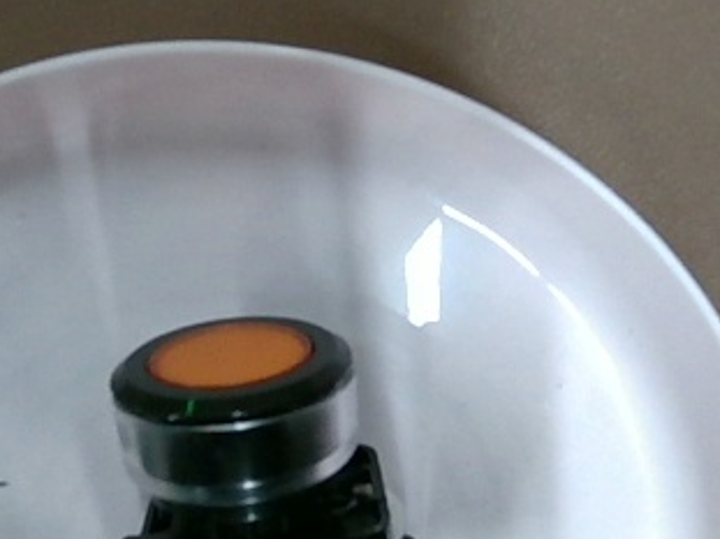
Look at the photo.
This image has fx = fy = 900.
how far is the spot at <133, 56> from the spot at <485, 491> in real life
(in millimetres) Approximately 92 mm.
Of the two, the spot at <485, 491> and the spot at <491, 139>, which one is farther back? The spot at <485, 491>.
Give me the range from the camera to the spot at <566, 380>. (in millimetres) Approximately 152 mm.
